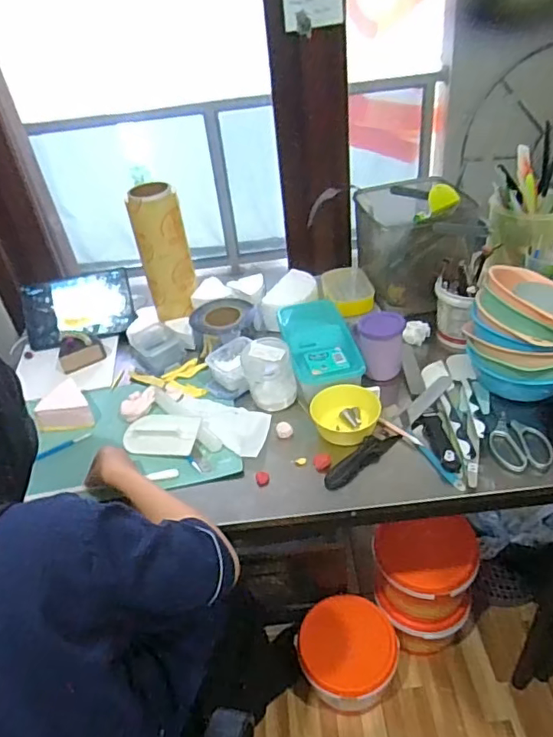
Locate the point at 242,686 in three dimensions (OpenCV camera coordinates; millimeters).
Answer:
(-78, 729, 1244)

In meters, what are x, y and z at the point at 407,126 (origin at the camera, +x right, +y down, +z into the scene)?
(0.612, -1.132, 2.539)

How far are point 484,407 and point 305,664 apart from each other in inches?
28.14

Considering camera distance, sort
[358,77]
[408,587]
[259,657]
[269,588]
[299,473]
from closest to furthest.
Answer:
1. [299,473]
2. [408,587]
3. [259,657]
4. [269,588]
5. [358,77]

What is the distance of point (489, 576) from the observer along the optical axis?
134.6 centimetres

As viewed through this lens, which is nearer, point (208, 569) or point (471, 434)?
point (208, 569)

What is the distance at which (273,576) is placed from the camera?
143.2cm

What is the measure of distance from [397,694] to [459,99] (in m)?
2.257

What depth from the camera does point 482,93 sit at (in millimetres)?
2279

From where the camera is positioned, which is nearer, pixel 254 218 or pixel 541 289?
pixel 541 289

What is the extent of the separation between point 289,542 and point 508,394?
63.0 centimetres

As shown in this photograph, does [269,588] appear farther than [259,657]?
Yes

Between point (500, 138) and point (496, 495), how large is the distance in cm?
203.3

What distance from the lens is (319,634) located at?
1.217m

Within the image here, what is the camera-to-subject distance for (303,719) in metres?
1.231

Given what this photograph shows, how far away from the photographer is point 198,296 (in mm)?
1175

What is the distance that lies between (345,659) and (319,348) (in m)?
0.703

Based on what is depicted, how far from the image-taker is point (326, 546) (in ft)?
4.094

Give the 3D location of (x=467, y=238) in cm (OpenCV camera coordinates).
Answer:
(38.7, -26.3, 109.8)

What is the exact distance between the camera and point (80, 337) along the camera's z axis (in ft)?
3.634

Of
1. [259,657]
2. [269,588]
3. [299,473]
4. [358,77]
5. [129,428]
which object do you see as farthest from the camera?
[358,77]

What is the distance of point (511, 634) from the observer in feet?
4.307

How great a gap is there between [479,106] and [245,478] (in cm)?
213.6
